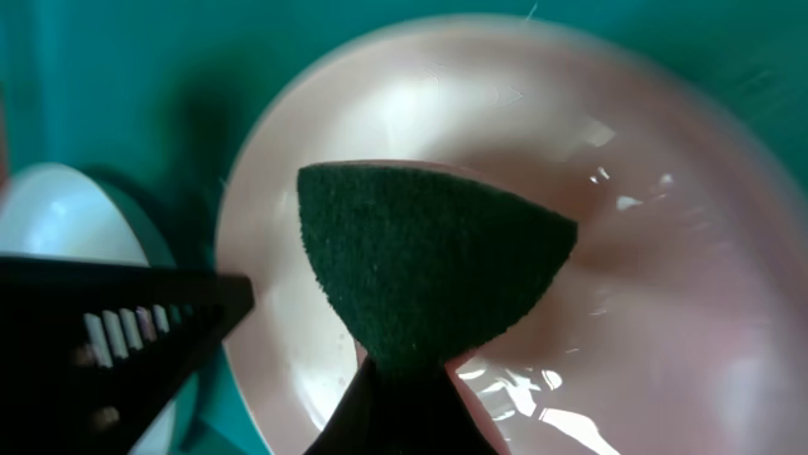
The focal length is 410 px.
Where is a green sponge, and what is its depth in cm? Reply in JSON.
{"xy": [438, 253], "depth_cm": 7.7}
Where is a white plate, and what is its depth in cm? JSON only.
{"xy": [649, 364], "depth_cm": 11.2}
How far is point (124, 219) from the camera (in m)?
0.210
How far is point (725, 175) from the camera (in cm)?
9.8
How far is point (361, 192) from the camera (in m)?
0.082
